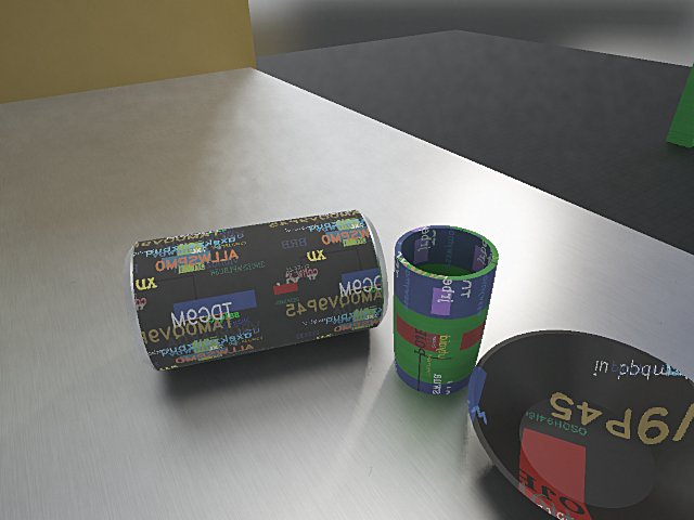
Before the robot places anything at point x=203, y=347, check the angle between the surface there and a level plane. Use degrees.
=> 80°
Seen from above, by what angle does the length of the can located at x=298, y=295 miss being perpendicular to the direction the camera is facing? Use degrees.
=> 15°
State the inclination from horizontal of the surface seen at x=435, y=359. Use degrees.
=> 88°
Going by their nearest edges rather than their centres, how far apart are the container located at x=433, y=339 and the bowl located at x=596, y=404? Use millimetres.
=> 5 mm
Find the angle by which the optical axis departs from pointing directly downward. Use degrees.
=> 56°
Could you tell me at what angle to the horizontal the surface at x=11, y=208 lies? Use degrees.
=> 0°
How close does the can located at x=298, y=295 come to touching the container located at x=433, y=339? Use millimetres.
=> 5 mm
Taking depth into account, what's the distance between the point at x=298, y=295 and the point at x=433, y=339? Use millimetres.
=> 65 mm
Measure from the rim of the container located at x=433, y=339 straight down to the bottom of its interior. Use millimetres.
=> 67 mm
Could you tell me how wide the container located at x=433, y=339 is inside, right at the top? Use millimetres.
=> 40 mm
